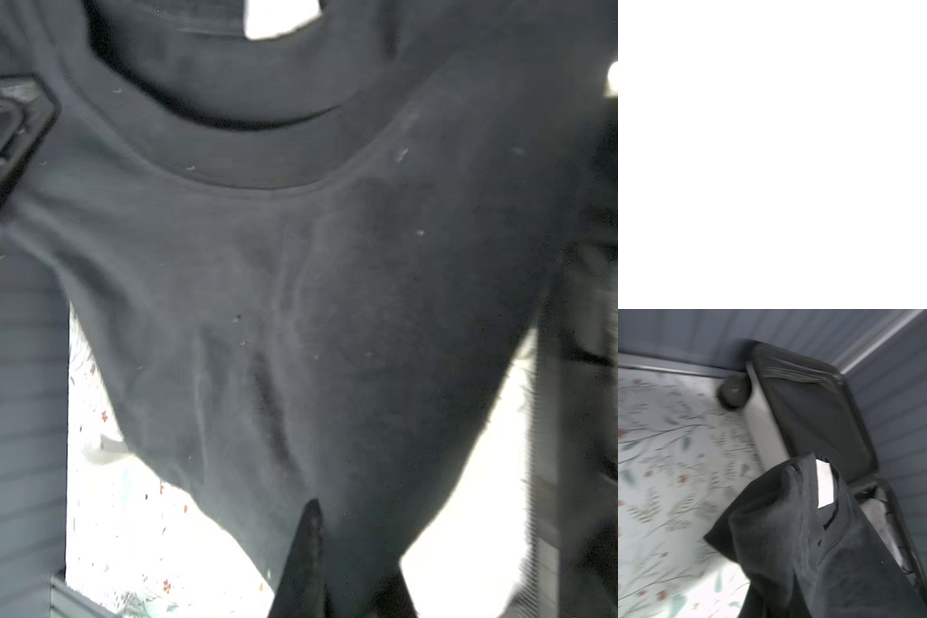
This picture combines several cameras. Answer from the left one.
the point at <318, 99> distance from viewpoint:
5 in
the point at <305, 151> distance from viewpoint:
5 in
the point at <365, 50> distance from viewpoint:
5 in
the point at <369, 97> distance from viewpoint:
5 in
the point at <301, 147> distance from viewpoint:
5 in
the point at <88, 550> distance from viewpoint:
25 in
